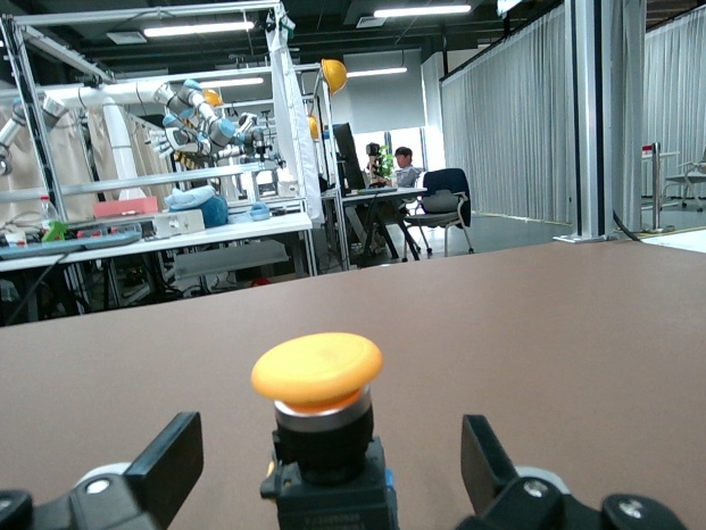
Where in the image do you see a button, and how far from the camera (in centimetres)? (318, 370), 11.5 centimeters
